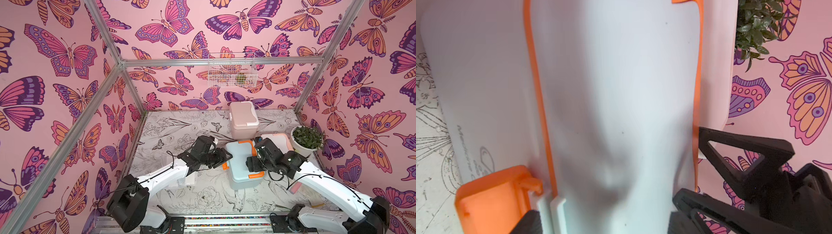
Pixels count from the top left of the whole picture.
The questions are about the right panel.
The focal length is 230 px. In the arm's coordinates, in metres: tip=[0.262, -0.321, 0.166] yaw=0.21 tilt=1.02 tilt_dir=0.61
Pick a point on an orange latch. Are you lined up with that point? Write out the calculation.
Orange latch: pixel (487, 205)
Spot straight below the gripper: (594, 218)
Gap right in the image ≈ -0.024 m
Gap up in the image ≈ 0.005 m
Image right, in the arm's axes = (cos(yaw), sin(yaw)) = (cos(0.21), sin(0.21)) = (0.978, 0.208)
Image up, in the arm's axes = (-sin(yaw), cos(yaw)) = (-0.208, 0.978)
Move = gap right × image right + gap up × image up = -0.024 × (0.978, 0.208) + 0.005 × (-0.208, 0.978) = (-0.025, 0.000) m
Goal = tip + move = (0.262, -0.321) + (-0.025, 0.000) = (0.237, -0.321) m
Length of the move = √((-0.025)² + 0.000²) = 0.025 m
Lined up (within 0.02 m)? 0.025 ≥ 0.02, so no
